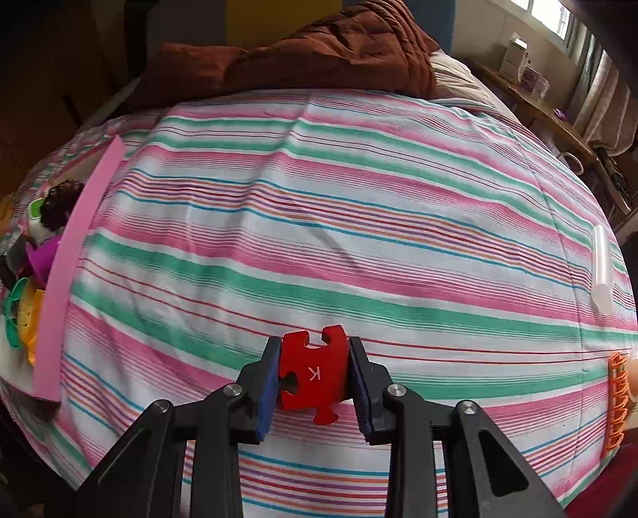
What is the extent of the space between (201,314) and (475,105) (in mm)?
483

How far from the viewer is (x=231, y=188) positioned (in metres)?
0.18

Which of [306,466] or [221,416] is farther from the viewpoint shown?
[306,466]

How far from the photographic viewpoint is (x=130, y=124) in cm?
25.4

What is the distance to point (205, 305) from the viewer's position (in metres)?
0.14

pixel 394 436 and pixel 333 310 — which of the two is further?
pixel 333 310

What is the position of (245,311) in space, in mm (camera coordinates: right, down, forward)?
(-40, 20, 138)

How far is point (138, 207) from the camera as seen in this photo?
6.72 inches

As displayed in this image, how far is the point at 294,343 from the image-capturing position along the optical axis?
0.11 m

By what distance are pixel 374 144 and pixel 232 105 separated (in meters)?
0.19

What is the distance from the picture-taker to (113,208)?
159mm

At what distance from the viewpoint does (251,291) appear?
0.14 m

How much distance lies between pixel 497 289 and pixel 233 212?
20.7cm

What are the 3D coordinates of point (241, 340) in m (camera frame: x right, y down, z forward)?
(-0.041, 0.035, 0.130)

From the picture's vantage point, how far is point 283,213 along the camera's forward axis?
169 mm

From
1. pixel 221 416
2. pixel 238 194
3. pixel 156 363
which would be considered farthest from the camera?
pixel 238 194

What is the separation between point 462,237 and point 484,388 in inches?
4.50
